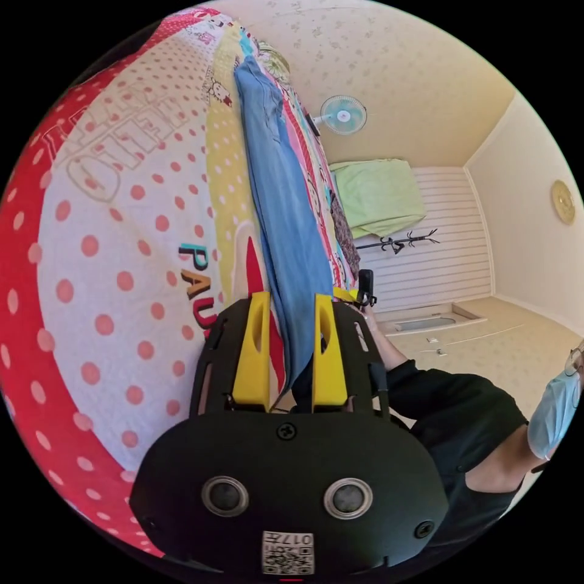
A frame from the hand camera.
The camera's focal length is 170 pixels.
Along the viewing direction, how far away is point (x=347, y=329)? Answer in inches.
Approx. 4 in.
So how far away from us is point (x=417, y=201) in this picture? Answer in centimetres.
Approx. 172 cm.
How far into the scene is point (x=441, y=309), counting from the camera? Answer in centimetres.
Approx. 207 cm.
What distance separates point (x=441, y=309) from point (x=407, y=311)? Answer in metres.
Approx. 0.58 m.
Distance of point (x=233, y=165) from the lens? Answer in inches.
Approx. 6 in.
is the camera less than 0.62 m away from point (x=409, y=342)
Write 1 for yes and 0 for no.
0
